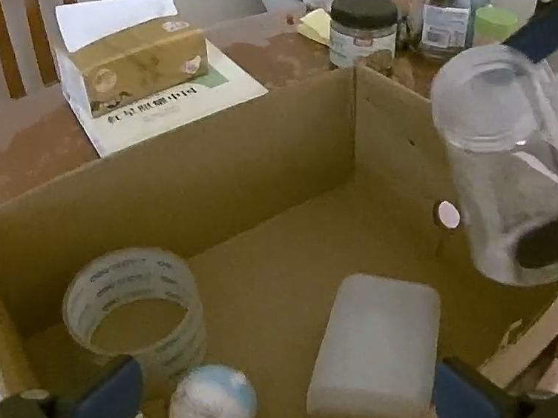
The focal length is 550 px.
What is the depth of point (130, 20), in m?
0.514
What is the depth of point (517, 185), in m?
0.170
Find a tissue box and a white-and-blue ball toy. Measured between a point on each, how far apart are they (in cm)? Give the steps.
Tissue box: at (136, 61), depth ~ 48.8 cm
White-and-blue ball toy: at (214, 410), depth ~ 26.2 cm
Gap across the image ~ 27.0 cm
Depth gap = 48.8 - 26.2 = 22.6 cm
Total distance = sqrt(gap across the image**2 + depth gap**2) = sqrt(27.0**2 + 22.6**2) = 35.2 cm
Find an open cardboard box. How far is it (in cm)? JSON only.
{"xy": [176, 187], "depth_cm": 34.5}
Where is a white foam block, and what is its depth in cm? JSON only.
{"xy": [376, 346], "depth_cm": 29.1}
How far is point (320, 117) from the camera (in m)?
0.386
